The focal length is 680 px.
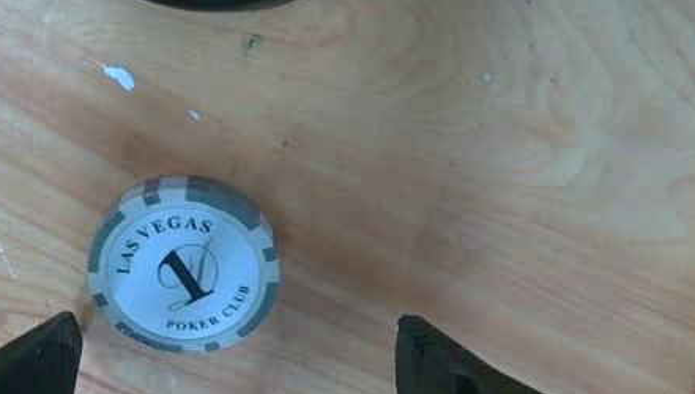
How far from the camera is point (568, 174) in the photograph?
0.481ft

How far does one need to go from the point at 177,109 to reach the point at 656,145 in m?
0.10

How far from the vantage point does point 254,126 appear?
0.437 feet

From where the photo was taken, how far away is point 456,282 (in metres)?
0.15

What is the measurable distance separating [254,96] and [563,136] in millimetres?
62

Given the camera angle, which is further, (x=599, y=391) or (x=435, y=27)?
(x=599, y=391)

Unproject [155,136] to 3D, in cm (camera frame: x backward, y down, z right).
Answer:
(-13.1, -1.2, -3.8)

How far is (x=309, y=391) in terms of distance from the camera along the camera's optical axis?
162mm

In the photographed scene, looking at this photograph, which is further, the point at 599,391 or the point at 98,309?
the point at 599,391

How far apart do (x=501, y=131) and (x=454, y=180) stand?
13 millimetres

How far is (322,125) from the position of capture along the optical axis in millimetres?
135

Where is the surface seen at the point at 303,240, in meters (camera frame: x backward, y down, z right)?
(-0.145, 0.009, -0.010)

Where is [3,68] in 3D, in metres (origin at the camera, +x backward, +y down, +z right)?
(-0.122, -0.024, -0.064)

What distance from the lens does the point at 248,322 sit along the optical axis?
13.6 cm

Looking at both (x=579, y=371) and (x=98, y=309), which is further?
(x=579, y=371)

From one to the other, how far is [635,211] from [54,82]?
0.12 meters

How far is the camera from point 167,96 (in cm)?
12.8

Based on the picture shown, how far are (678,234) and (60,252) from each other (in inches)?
5.28

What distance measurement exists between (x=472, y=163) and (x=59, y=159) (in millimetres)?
83

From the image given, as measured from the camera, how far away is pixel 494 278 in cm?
15.5

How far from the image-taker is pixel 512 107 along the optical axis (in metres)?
0.14
